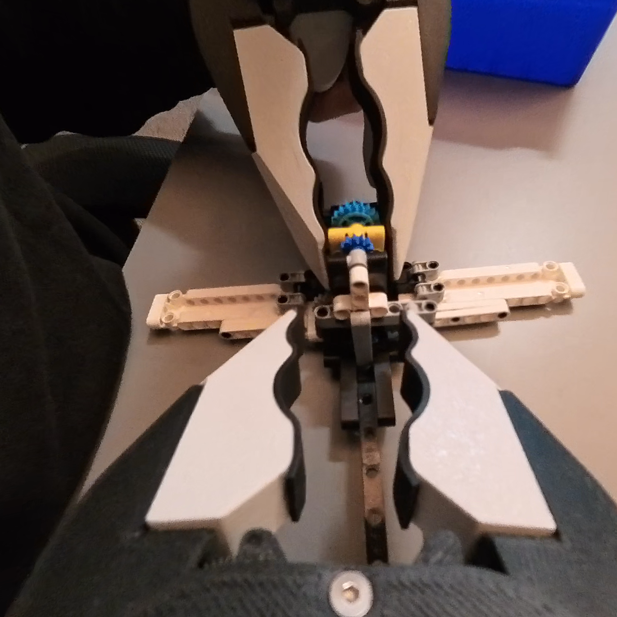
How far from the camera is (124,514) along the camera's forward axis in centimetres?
6.5

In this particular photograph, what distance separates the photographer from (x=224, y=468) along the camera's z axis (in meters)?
0.071

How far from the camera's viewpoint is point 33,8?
0.785ft

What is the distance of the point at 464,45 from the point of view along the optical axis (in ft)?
0.935

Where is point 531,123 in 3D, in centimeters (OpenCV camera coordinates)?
(16.3, -13.1, 25.8)

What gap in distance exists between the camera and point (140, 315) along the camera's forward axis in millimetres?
228

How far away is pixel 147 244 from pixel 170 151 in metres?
0.149

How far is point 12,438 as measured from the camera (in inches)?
5.92

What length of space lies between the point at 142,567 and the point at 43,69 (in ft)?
0.997

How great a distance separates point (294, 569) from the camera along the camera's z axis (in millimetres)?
50

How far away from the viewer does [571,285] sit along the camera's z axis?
178 mm

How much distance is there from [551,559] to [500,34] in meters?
0.337

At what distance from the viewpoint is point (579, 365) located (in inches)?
6.46

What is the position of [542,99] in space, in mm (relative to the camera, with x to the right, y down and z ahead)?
(178, -155, 270)

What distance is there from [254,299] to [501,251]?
14.7 centimetres

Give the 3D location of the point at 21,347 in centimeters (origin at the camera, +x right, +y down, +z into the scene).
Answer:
(-11.3, 1.8, 16.1)
